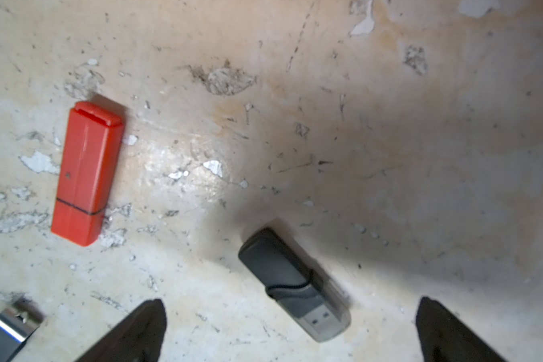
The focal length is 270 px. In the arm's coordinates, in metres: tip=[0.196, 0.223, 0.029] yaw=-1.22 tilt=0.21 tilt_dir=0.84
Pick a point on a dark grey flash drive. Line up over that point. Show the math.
Dark grey flash drive: at (288, 281)
Where the gripper would land: (283, 287)
Error right in the image ≈ 0.002 m
Error up in the image ≈ 0.002 m
Image right, in the arm's axes = (cos(yaw), sin(yaw)) = (cos(-1.22), sin(-1.22)) = (0.344, -0.939)
Image up, in the arm's axes = (-sin(yaw), cos(yaw)) = (0.939, 0.344)
Move = error right × image right + error up × image up = 0.002 × (0.344, -0.939) + 0.002 × (0.939, 0.344) = (0.003, -0.001) m
New position = tip + move = (0.196, 0.223) + (0.003, -0.001) = (0.199, 0.222) m
Distance to move = √(0.003² + (-0.001)²) = 0.003 m
Lined up before moving (within 0.02 m)? 0.003 < 0.02, so yes
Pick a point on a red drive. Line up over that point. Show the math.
Red drive: at (88, 173)
Where the gripper would land: (283, 287)
Error right in the image ≈ -0.075 m
Error up in the image ≈ 0.043 m
Image right, in the arm's axes = (cos(yaw), sin(yaw)) = (cos(-1.22), sin(-1.22)) = (0.344, -0.939)
Image up, in the arm's axes = (-sin(yaw), cos(yaw)) = (0.939, 0.344)
Move = error right × image right + error up × image up = -0.075 × (0.344, -0.939) + 0.043 × (0.939, 0.344) = (0.015, 0.085) m
New position = tip + move = (0.196, 0.223) + (0.015, 0.085) = (0.211, 0.308) m
Distance to move = √(0.015² + 0.085²) = 0.086 m
Lined up before moving (within 0.02 m)? 0.086 ≥ 0.02, so no
